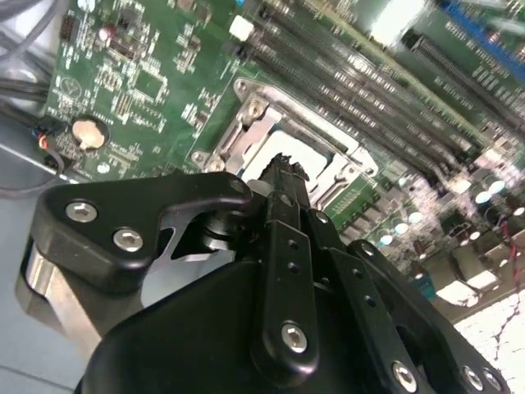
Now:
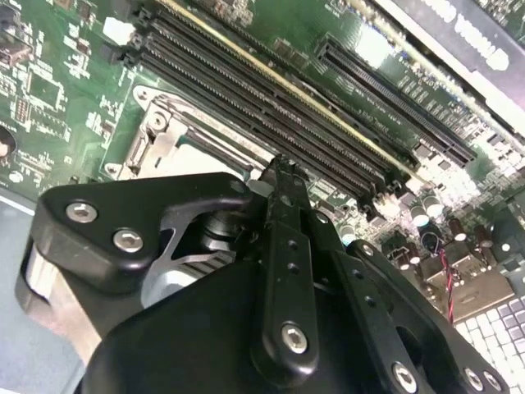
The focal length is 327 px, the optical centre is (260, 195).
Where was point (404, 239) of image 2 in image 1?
[462, 217]
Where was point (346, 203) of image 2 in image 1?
[413, 184]
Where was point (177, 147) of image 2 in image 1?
[269, 134]
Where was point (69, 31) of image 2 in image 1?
[184, 31]
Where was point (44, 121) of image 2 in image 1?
[142, 113]
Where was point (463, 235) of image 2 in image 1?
[522, 210]
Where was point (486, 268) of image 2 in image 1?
out of view
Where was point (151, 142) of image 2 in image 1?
[244, 130]
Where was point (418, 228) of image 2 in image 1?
[479, 205]
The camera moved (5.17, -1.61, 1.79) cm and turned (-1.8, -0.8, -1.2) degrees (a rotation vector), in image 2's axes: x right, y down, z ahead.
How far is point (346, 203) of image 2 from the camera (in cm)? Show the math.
Match in image 1: (413, 184)
Lens distortion: small
Without the rotation = (413, 184) rotated by (1.8, 0.8, 1.2) degrees = (419, 177)
Parallax in x = 419 − 346 = 73 px
Pixels from centre = 419 − 260 = 159 px
Depth = (focal length × move right − pixels from centre × move ahead) ÷ parallax = (327 × 5.17 − 159 × 1.79) ÷ 73 = (1690.59 − 284.61) ÷ 73 = 1405.98 ÷ 73 = 19.3 cm
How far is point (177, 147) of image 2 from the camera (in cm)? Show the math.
Match in image 1: (269, 134)
Lens distortion: small
Without the rotation = (269, 134) rotated by (1.8, 0.8, 1.2) degrees = (275, 124)
Parallax in x = 275 − 177 = 98 px
Pixels from centre = 275 − 260 = 15 px
Depth = (focal length × move right − pixels from centre × move ahead) ÷ parallax = (327 × 5.17 − 15 × 1.79) ÷ 98 = (1690.59 − 26.85) ÷ 98 = 1663.74 ÷ 98 = 17.0 cm
